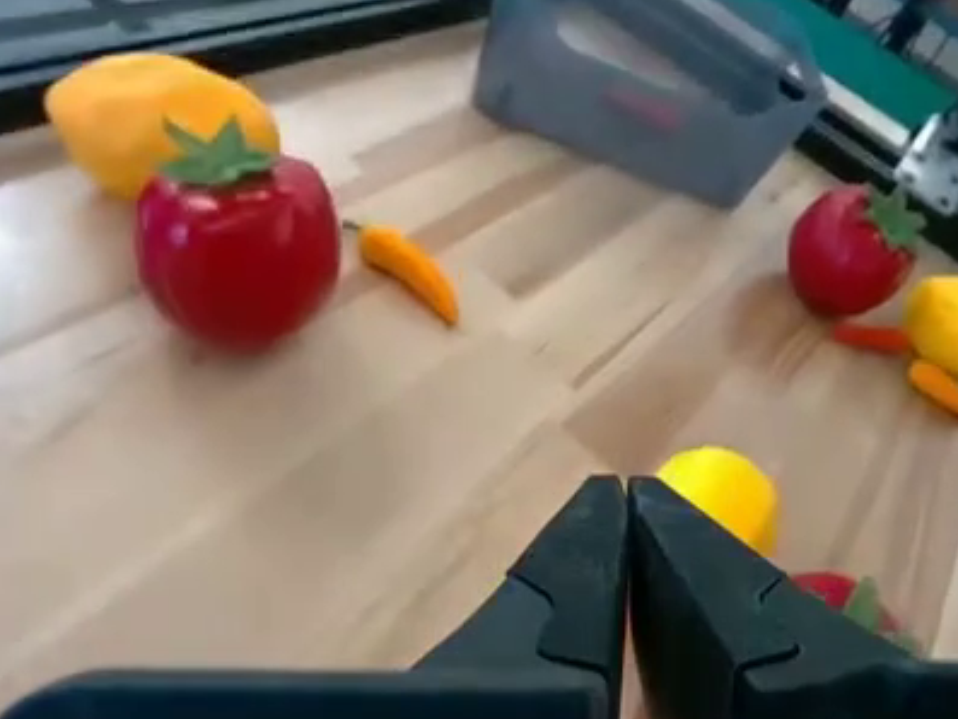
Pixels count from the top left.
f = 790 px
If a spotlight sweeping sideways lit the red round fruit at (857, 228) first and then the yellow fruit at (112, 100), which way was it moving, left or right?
left
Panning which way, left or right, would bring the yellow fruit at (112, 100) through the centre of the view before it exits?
left
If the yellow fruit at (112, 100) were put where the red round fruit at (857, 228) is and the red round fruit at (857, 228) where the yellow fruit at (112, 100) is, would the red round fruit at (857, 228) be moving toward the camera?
yes
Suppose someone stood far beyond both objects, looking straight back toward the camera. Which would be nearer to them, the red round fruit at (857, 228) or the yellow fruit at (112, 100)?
the red round fruit
